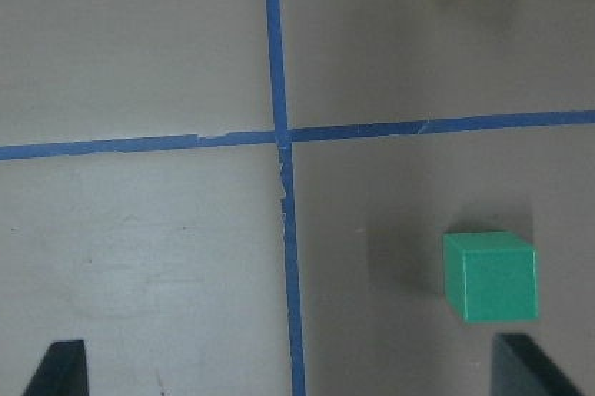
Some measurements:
Am I right that the green cube at (491, 268) is wider than 10 cm? -> no
Estimate the camera's range to the green cube at (491, 268). (Unit: cm) -> about 43.6 cm
